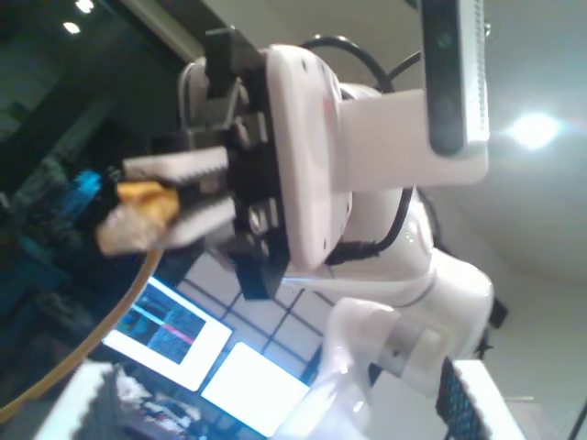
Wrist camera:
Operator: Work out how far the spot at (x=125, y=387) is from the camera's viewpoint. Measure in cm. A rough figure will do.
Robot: Maybe 207 centimeters.
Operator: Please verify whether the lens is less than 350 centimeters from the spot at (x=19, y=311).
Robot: Yes
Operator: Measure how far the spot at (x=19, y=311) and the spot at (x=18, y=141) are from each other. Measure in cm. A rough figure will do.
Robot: Around 87 centimeters.
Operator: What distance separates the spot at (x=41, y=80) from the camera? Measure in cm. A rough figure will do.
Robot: Roughly 300 centimeters.
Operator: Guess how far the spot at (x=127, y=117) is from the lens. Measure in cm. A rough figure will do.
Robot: Approximately 321 centimeters.
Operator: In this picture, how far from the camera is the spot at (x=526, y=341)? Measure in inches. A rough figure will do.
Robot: Approximately 138 inches.
